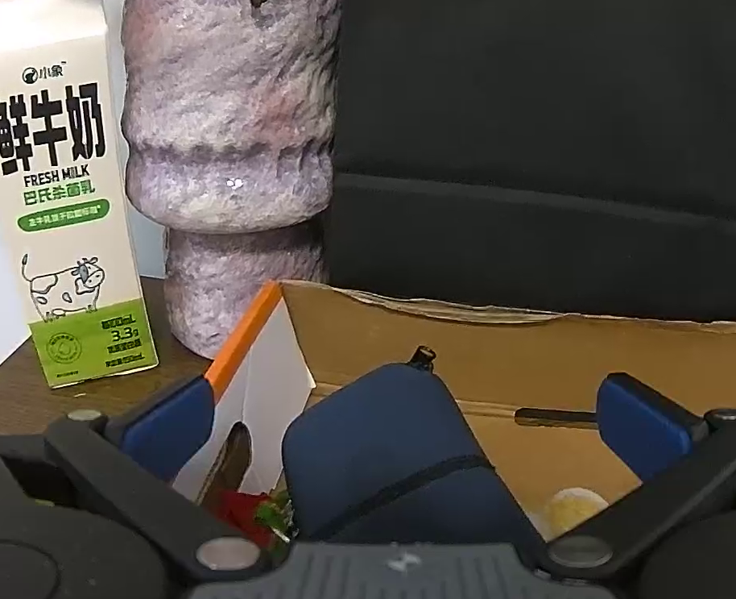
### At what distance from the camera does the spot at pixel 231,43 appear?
About 10.2 inches

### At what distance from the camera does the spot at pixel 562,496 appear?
About 10.9 inches

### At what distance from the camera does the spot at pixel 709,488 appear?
About 2.8 inches

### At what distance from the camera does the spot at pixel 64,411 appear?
About 12.5 inches

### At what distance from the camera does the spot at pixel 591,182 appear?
About 10.7 inches

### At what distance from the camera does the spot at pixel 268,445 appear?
About 10.8 inches

